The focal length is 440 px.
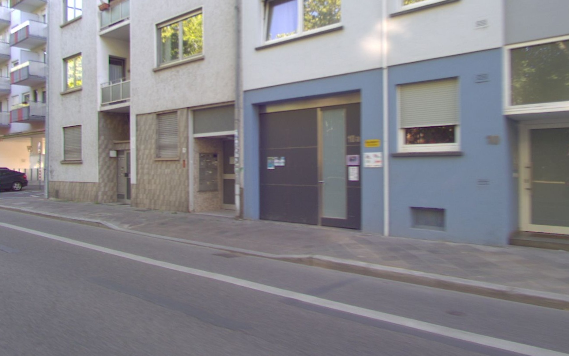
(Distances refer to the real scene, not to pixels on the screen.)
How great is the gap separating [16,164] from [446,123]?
142 ft

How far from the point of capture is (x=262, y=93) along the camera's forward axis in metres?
11.2

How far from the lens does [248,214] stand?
11.5m

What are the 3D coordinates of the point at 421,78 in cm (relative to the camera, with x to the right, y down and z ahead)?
(263, -186, 857)

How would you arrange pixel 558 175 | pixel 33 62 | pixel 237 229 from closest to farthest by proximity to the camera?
pixel 558 175 → pixel 237 229 → pixel 33 62

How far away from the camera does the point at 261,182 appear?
38.2 feet

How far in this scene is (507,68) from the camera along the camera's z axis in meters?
7.69

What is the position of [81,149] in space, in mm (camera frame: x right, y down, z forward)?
(-8150, -1124, 17165)

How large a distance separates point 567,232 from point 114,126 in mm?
14863

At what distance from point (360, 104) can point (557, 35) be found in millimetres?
3704

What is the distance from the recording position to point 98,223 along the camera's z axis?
11948 millimetres

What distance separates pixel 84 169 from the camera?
17.1 meters

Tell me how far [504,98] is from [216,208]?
8.89 meters

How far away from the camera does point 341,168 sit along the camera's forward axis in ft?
33.3

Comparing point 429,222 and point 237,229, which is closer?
point 429,222

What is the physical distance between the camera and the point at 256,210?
37.9 ft

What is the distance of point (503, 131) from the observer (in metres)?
7.69

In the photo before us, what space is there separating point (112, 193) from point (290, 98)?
968 cm

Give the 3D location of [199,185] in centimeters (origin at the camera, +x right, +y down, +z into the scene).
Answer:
(-260, 22, 1329)

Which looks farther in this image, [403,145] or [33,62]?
[33,62]

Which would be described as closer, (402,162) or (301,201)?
(402,162)

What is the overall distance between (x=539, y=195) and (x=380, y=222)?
291cm

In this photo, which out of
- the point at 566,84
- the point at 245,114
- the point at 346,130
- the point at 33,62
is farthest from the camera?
the point at 33,62
